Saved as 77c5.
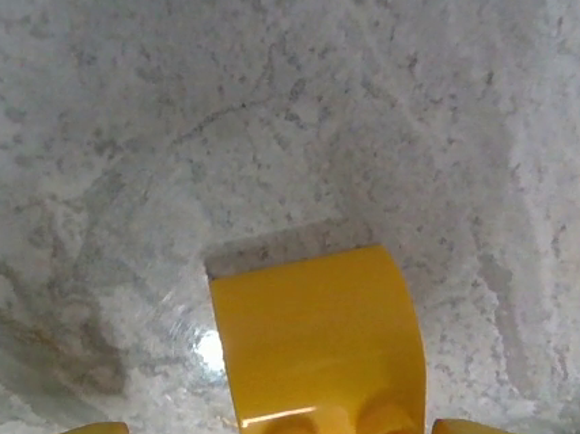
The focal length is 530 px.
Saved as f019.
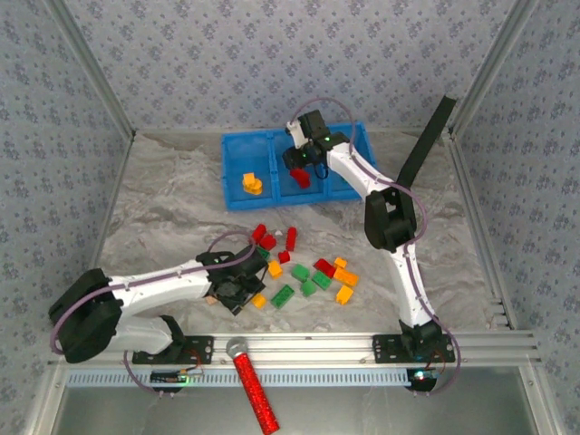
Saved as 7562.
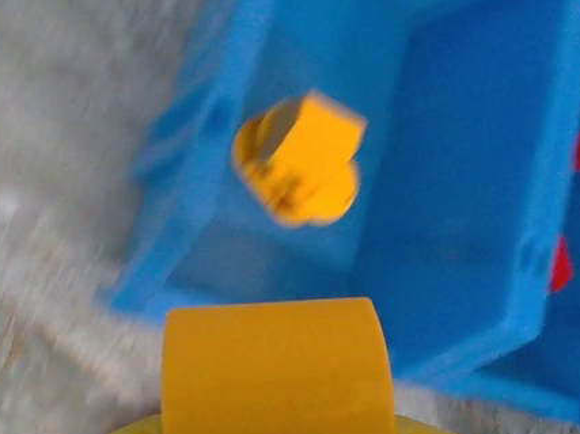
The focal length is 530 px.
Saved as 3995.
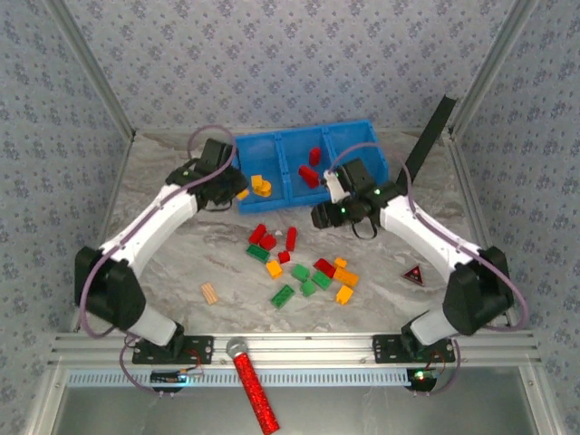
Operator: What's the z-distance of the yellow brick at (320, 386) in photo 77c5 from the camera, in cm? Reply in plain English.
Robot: Roughly 8.0cm.
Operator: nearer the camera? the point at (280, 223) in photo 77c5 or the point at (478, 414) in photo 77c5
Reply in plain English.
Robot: The point at (280, 223) in photo 77c5.
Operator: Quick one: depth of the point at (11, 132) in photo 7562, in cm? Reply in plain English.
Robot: That's 23.2cm.
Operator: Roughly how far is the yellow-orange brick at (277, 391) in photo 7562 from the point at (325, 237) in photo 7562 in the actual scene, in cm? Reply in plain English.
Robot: My estimate is 23.8cm.
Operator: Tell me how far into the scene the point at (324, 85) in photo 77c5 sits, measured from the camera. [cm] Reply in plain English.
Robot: 8.1cm, roughly.
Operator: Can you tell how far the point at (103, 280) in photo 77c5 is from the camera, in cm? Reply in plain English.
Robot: 8.6cm, roughly.
